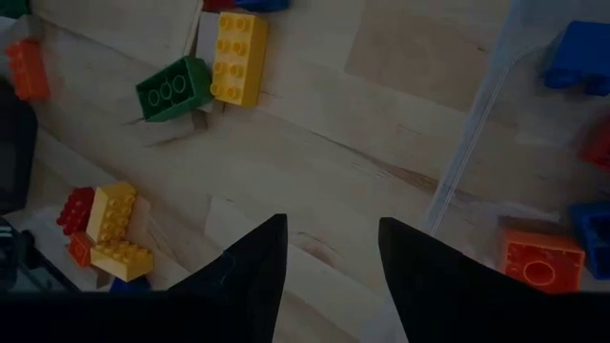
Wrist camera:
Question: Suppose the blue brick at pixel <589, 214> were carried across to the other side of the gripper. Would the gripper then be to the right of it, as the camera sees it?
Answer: yes

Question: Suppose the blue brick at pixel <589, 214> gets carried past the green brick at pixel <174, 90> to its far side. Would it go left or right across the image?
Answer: left

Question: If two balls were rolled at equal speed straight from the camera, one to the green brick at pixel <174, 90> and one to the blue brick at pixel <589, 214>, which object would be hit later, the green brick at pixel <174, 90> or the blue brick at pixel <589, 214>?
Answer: the green brick

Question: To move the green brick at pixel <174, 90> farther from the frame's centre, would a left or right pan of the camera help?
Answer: right

